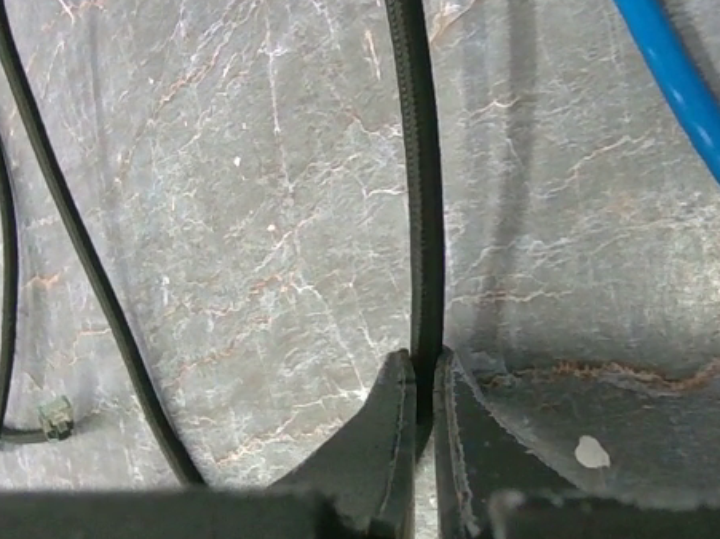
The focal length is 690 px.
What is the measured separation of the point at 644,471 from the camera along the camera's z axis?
0.119m

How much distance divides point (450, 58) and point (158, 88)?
13.6cm

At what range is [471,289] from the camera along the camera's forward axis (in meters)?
0.147

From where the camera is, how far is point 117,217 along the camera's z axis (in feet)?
0.933

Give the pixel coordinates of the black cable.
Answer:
[415,141]

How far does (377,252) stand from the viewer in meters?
0.169

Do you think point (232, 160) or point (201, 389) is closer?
point (232, 160)

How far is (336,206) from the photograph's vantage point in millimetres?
180

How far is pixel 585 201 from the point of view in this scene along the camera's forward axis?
4.89 inches

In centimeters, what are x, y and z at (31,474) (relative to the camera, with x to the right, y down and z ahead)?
(-18.4, 11.6, 40.6)

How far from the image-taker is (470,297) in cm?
14.8

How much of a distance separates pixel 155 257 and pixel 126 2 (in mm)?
94

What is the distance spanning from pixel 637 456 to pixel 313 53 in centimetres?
12.6

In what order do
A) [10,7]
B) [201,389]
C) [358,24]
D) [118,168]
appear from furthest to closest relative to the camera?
[10,7]
[118,168]
[201,389]
[358,24]

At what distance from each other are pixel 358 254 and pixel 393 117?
0.115 feet

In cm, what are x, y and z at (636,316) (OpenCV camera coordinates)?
(4.9, 0.8, 11.8)

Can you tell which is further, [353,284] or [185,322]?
[185,322]

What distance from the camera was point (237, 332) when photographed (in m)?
0.222
